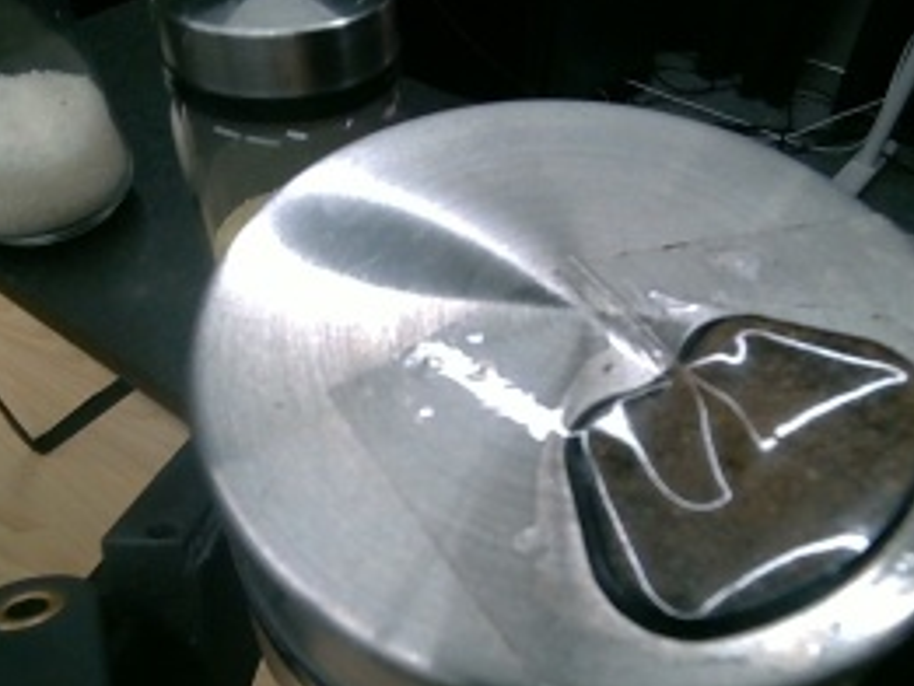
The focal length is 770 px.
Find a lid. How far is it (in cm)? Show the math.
Location: (288, 36)
Endpoints: (162, 38), (397, 38)
Apparent span = 397 - 162 = 235 px
Actual span: about 5.1 cm
Distance = focal length * actual span / apparent span = 770 * 5.1 / 235 = 16.7 cm
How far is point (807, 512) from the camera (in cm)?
5.9
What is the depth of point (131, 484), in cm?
45.2
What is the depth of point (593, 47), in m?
1.865
